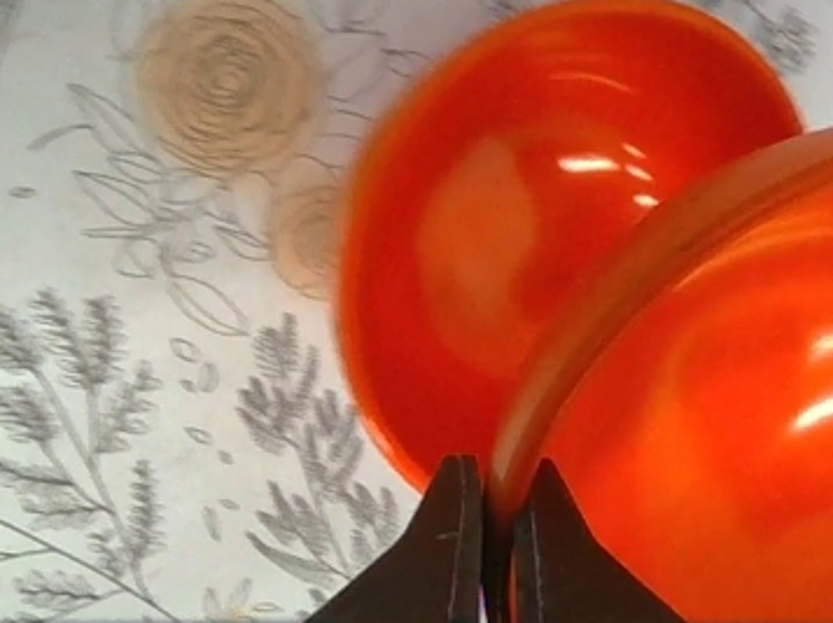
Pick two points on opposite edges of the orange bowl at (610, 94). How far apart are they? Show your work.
Real span ≈ 10.6 cm
Opposite edges: (347, 377), (699, 12)
Span in pixels = √((699 - 347)² + (377 - 12)²) = 507 px
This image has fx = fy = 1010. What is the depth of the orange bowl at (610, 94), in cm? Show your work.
Distance from the camera = focal length · real span / span in pixels = 1010 · 10.6 / 507 = 21.1 cm
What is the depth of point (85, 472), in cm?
22.4
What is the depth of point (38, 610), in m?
0.229
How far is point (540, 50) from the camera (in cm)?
20.9
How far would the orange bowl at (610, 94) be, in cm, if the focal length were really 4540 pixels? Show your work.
Distance from the camera = focal length · real span / span in pixels = 4540 · 10.6 / 507 = 94.9 cm
